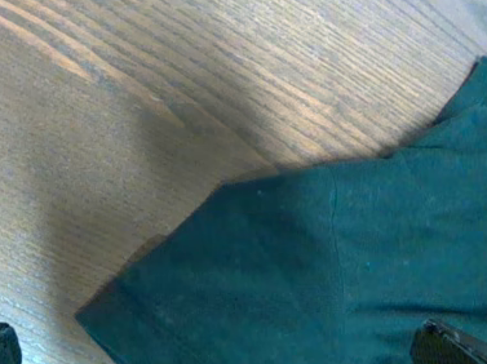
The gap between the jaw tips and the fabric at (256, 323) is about 0.157 metres.
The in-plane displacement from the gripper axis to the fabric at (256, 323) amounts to 0.023 metres right and 0.103 metres down.
